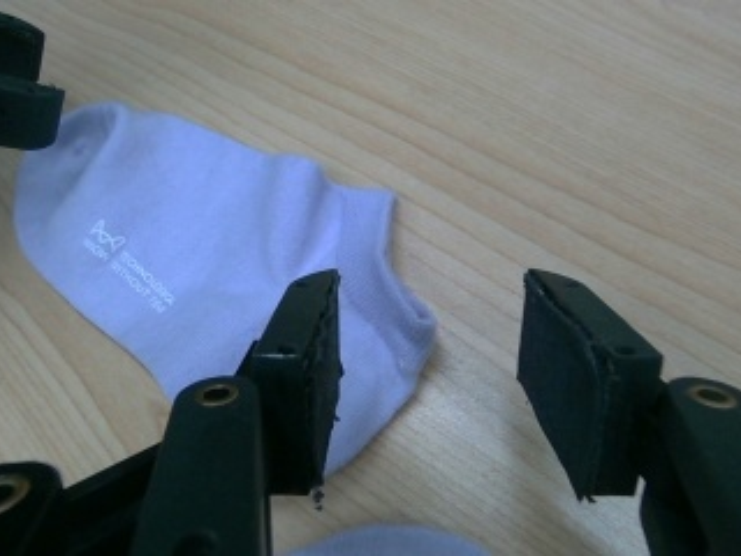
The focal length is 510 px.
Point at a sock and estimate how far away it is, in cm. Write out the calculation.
Position in the image: (172, 221)
Opposite edges: (163, 391), (273, 156)
Apparent size = sqrt((273 - 163)^2 + (391 - 156)^2) = 259 px
Actual size: about 8.6 cm
Distance = focal length * actual size / apparent size = 510 * 8.6 / 259 = 16.9 cm
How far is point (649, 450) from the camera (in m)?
0.07
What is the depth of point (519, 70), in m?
0.19
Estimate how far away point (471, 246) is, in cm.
15.6
